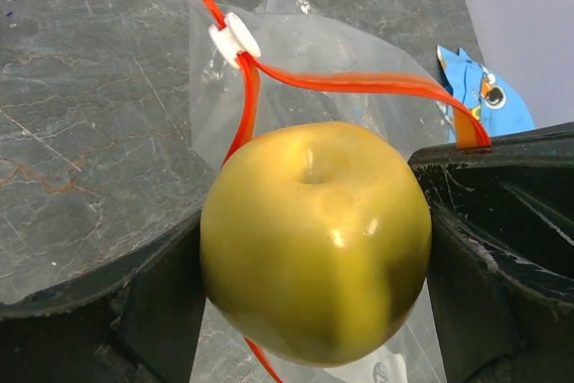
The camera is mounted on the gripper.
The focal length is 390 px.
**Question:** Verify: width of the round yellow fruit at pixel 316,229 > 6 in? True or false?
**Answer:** False

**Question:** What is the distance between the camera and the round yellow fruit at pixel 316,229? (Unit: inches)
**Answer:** 3.8 in

